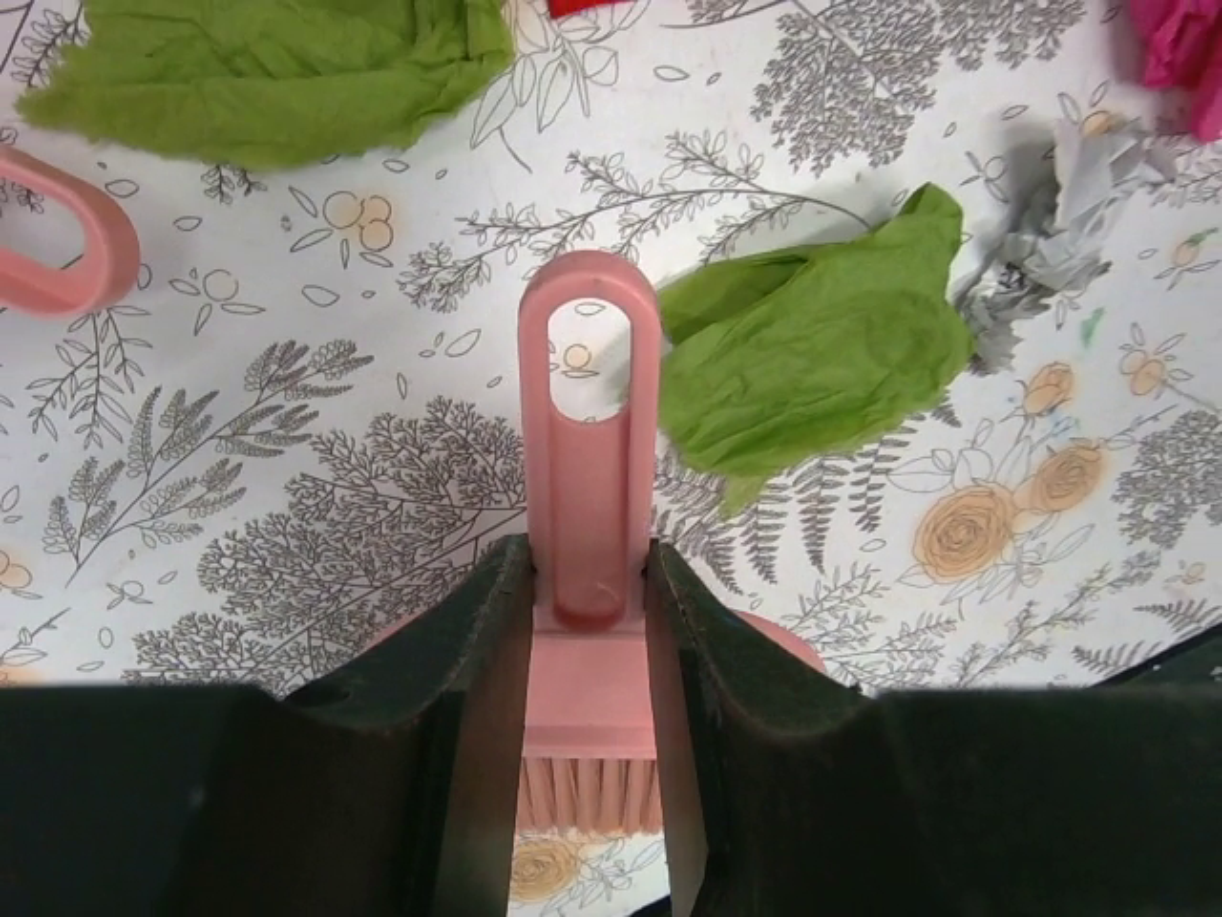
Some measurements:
Moving the pink handle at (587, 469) over to the pink dustpan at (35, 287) requires a horizontal shift in the frame to the left.
Toward the pink handle, the pink dustpan must move in the image in this vertical direction: down.
